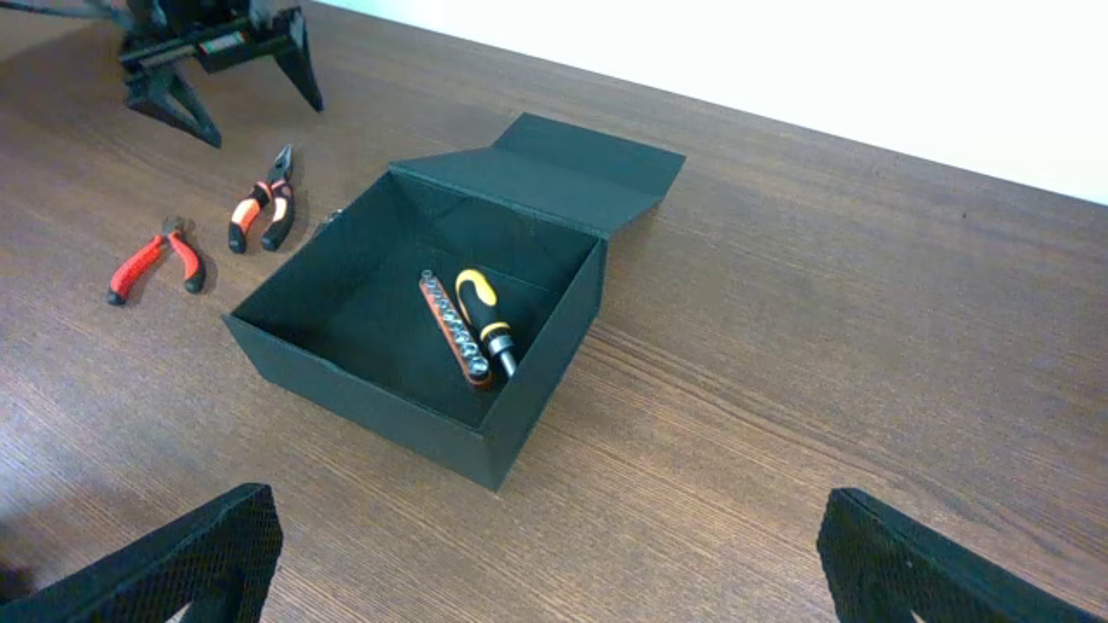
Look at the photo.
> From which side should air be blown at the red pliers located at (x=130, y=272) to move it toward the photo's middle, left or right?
left
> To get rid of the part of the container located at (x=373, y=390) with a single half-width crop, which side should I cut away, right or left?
left
